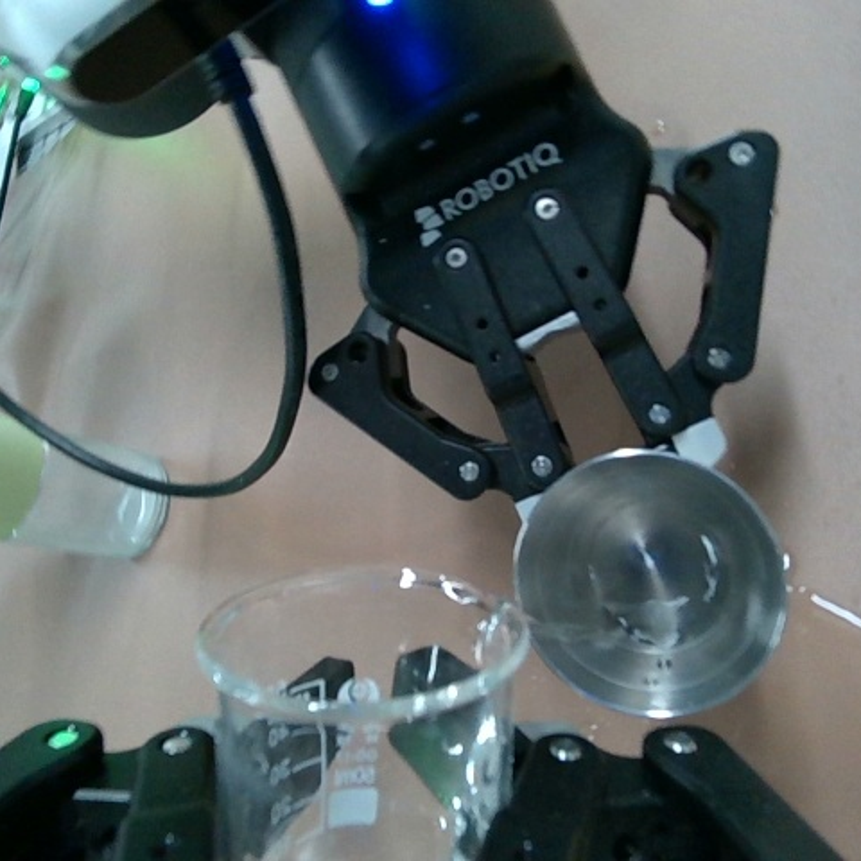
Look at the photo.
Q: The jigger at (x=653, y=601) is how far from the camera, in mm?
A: 135 millimetres
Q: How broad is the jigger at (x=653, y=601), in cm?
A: 4.8 centimetres
